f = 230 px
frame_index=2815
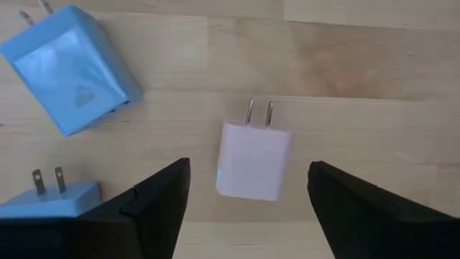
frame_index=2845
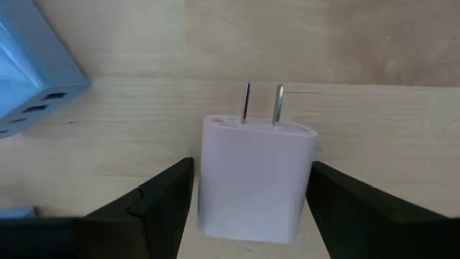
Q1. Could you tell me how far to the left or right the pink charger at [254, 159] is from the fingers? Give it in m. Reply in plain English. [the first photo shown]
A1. The lateral shift required before the jaws line up with the pink charger at [254, 159] is 0.004 meters to the right.

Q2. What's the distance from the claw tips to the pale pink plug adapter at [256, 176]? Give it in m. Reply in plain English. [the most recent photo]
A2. Measured at the fingertips, my distance to the pale pink plug adapter at [256, 176] is 0.024 meters.

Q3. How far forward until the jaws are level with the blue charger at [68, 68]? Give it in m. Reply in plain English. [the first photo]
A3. Along where the gripper points, the separation between its tips and the blue charger at [68, 68] is 0.030 meters.

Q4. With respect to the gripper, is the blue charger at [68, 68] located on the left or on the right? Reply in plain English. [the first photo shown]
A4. With the gripper as reference, the blue charger at [68, 68] sits to the left.

